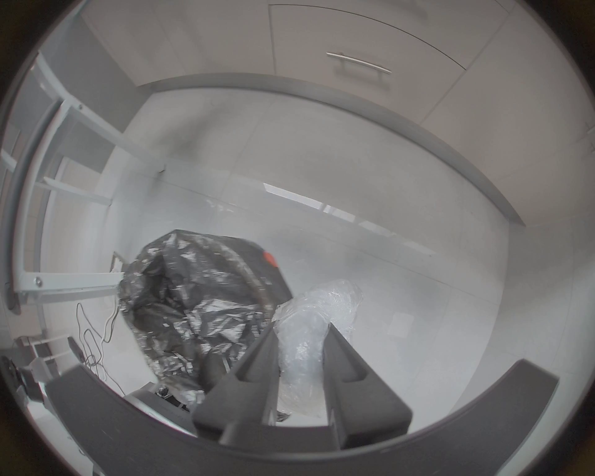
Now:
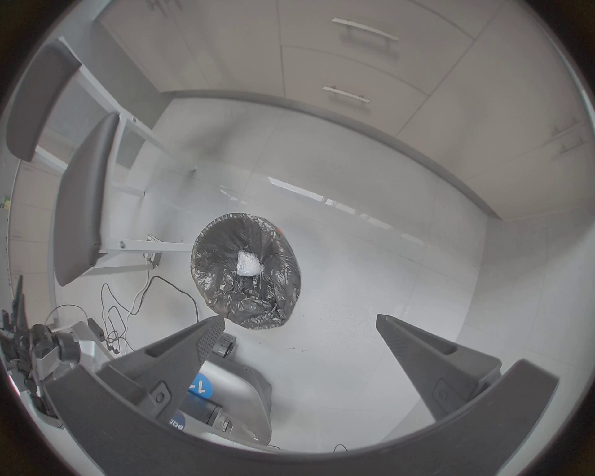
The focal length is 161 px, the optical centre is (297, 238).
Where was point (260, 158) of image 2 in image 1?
[243, 152]
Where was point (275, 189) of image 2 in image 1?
[263, 192]
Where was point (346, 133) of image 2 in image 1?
[354, 121]
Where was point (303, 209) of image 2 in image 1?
[302, 219]
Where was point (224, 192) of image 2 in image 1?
[195, 198]
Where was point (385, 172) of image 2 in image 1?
[405, 170]
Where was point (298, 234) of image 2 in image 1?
[295, 255]
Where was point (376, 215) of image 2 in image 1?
[398, 225]
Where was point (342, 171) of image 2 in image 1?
[353, 167]
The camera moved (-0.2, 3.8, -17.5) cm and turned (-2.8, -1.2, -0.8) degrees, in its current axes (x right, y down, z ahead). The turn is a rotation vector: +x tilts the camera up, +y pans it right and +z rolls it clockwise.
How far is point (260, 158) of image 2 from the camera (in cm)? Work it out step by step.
In image 1: (243, 152)
Lens distortion: too large to triangulate
Depth by eye: about 61.5 cm
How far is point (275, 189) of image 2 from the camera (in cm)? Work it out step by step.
In image 1: (263, 192)
Lens distortion: small
Corrected for the turn = (263, 192) rotated by (2.8, 1.2, 0.8) degrees = (267, 183)
Disparity in x = 267 - 275 = -8 px, too small to triangulate
Depth by eye: about 60.7 cm
